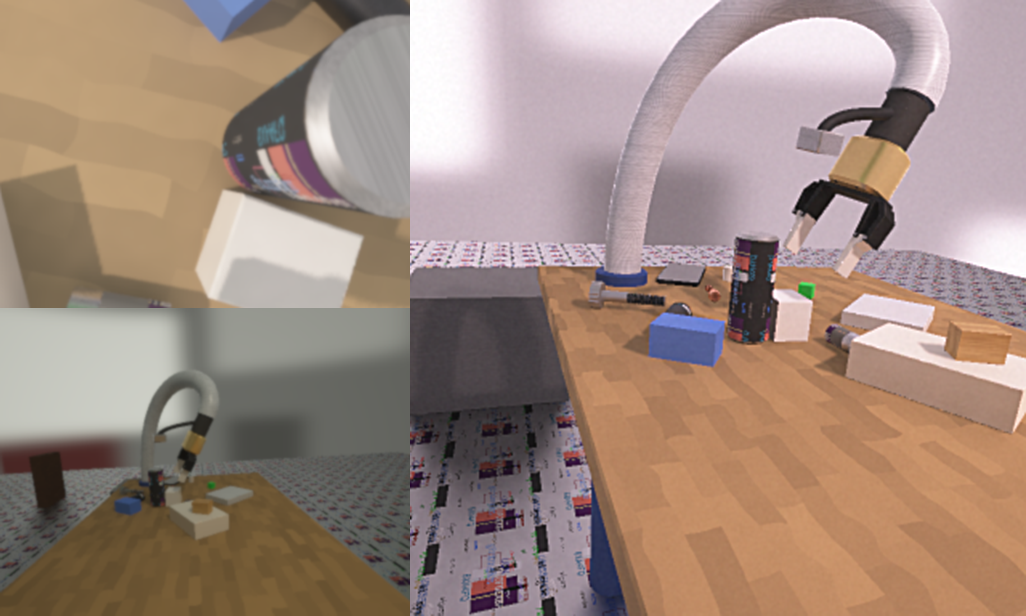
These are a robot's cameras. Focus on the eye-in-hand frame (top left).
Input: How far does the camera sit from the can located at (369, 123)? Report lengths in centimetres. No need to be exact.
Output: 10
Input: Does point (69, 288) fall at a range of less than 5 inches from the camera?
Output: No.
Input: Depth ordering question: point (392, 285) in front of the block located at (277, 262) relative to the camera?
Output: No.
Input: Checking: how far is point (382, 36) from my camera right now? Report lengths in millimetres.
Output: 103
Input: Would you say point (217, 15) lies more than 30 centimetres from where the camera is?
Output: No.
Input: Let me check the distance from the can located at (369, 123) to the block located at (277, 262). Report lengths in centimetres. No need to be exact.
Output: 9
